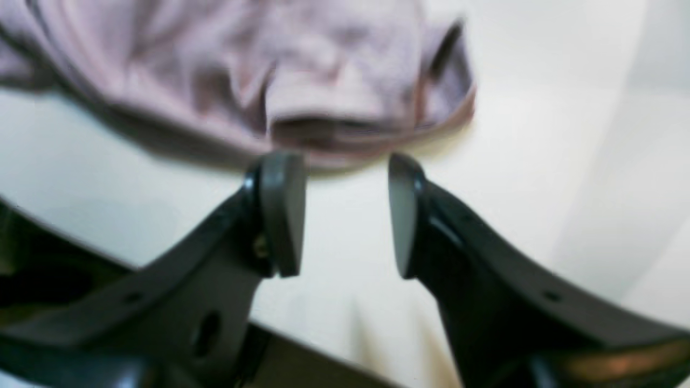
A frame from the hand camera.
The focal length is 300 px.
> Checking: how far is point (224, 236) from my camera right now?
Roughly 3.0 in
> With point (110, 30) as zero, what's the depth of point (636, 31)?
Roughly 1.2 in
> What distance separates the table at (539, 134) from the camera?
Roughly 8.6 in
> What is the true 3D distance from the t-shirt at (270, 69) to the table at (539, 134)?
Roughly 7.9 in
> If I'm looking through this camera, how far away is point (585, 108)?
Roughly 8.7 in
> Next, the distance between point (224, 236) and point (499, 104).
Roughly 8.5 in
> Say the depth of the t-shirt at (270, 69).
Roughly 7.9 in
> what is distance of point (45, 63) to the camera
Roughly 8.0 in
